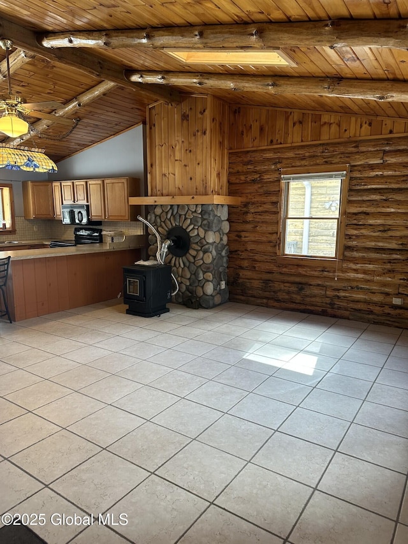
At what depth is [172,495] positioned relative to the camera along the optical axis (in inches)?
78.8

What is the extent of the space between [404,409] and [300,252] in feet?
10.1

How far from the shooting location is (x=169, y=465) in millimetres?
2238

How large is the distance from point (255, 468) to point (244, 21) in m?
3.23

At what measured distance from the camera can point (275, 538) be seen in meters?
1.74

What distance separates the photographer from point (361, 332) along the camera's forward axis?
479 centimetres

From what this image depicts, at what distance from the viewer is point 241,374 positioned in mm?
3521

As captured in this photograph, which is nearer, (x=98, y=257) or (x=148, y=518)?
(x=148, y=518)

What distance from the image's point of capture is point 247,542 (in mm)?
1720

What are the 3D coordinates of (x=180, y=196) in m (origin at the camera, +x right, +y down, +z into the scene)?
(-0.36, -1.17, 5.79)

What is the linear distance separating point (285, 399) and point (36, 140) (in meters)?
6.70

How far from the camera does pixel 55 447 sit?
94.3 inches

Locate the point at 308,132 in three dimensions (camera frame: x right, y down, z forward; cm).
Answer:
(150, -198, 529)

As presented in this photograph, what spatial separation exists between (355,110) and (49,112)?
15.4ft

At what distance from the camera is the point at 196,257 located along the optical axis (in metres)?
5.88

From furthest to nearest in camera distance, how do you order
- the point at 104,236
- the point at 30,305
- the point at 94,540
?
the point at 104,236
the point at 30,305
the point at 94,540

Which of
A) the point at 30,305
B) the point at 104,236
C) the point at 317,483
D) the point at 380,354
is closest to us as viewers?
the point at 317,483

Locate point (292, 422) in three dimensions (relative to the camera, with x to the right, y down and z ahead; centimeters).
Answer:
(65, 110, 271)

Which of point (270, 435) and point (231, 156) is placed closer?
point (270, 435)

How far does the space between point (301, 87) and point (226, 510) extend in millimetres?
3807

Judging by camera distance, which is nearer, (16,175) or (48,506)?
(48,506)

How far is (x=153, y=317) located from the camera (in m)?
5.42

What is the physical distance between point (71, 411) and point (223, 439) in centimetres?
118
